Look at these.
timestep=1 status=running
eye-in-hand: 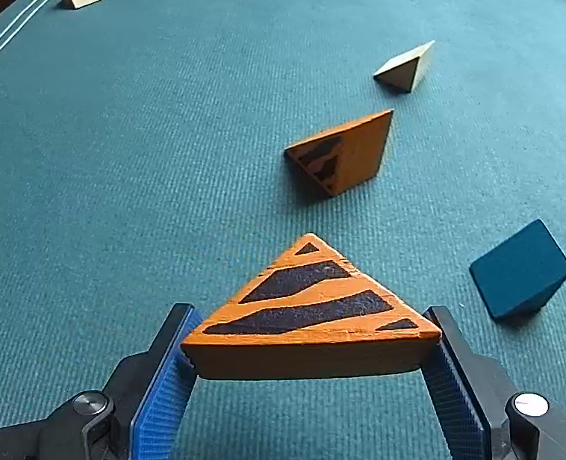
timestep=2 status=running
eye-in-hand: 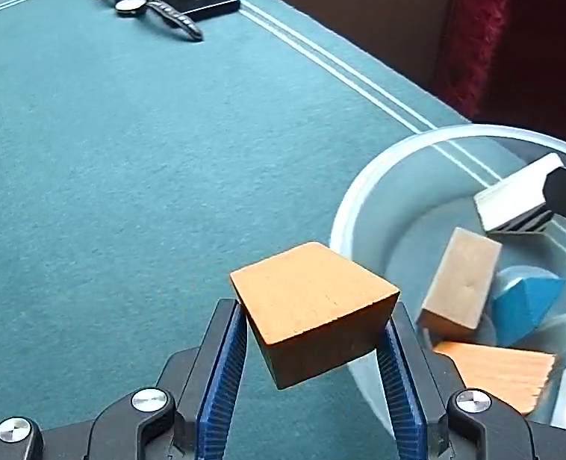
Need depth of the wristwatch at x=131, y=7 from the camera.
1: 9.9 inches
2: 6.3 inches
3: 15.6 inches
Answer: 3
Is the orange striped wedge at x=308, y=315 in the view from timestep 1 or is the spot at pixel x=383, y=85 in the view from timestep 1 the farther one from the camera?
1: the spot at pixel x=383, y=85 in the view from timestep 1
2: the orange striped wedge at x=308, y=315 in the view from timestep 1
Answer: 1
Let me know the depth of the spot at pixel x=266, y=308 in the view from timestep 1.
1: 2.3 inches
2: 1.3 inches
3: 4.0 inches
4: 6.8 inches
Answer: 3
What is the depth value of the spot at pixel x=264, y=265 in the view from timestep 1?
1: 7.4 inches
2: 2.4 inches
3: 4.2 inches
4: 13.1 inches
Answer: 1
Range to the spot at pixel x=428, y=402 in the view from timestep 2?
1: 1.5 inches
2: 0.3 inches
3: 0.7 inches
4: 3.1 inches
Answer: 4
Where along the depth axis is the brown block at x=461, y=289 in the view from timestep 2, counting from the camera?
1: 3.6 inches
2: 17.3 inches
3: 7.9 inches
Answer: 3
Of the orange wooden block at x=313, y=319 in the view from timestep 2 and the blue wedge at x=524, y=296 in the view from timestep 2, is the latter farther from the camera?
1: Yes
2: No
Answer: 1
